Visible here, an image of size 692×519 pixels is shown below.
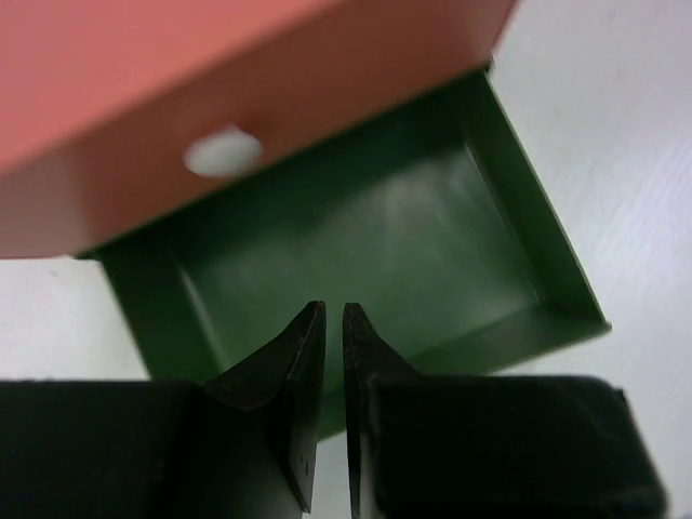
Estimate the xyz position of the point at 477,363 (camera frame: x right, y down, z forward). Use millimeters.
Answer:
(57, 44, 188)

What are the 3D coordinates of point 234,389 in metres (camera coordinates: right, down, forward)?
(-0.020, 0.022, 0.073)

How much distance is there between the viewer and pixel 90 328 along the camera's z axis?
259 millimetres

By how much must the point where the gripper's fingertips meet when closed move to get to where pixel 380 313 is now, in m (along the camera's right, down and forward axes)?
(0.023, 0.009, 0.078)

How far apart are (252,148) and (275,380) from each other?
8.2cm

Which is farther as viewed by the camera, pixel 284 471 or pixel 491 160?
pixel 491 160

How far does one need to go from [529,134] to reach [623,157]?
47 millimetres

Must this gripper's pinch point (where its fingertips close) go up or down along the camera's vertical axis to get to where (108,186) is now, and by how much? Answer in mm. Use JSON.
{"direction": "up", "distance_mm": 41}

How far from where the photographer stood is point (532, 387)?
33 mm

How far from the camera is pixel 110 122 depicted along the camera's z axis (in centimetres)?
10.0

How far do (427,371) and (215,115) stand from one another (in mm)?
147

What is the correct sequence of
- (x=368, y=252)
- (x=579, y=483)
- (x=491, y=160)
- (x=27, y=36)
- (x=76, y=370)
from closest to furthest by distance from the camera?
(x=579, y=483)
(x=27, y=36)
(x=491, y=160)
(x=368, y=252)
(x=76, y=370)

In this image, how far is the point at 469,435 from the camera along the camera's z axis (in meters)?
0.031

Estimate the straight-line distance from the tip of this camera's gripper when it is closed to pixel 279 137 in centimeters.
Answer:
6.4

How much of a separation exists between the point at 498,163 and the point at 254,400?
0.573 ft

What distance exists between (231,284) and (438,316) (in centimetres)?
11.6

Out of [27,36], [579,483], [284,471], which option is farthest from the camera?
[27,36]

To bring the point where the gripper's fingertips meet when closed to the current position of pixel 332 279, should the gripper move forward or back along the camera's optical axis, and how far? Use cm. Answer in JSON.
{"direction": "forward", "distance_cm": 8.3}

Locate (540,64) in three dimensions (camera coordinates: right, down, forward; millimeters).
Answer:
(99, -104, 216)

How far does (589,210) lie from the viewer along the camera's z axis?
0.696 ft

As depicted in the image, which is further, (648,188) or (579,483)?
(648,188)

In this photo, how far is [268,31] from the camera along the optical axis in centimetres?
9.5

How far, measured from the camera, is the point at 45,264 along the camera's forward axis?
26.4 cm

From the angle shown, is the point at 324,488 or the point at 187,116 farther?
the point at 324,488

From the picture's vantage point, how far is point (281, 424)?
0.075m

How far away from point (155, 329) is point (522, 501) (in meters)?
0.213

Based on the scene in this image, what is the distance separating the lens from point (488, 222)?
21.9 centimetres
